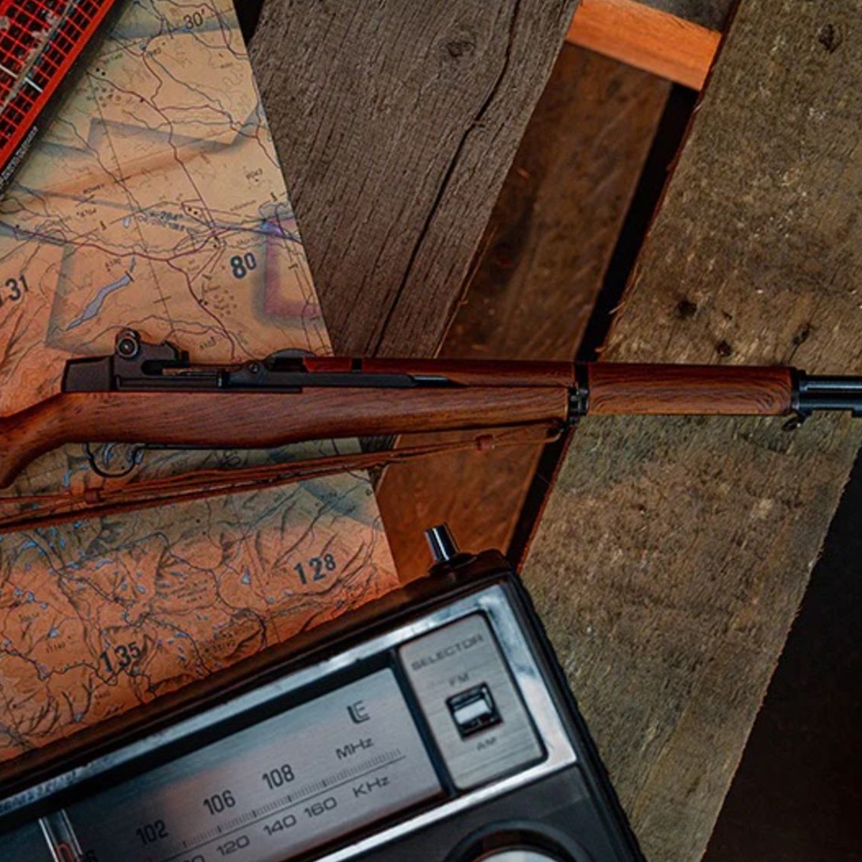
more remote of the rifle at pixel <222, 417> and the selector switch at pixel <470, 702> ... rifle
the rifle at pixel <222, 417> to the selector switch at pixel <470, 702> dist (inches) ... 4.8
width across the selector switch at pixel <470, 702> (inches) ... 1.0
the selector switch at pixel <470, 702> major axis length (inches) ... 1.7
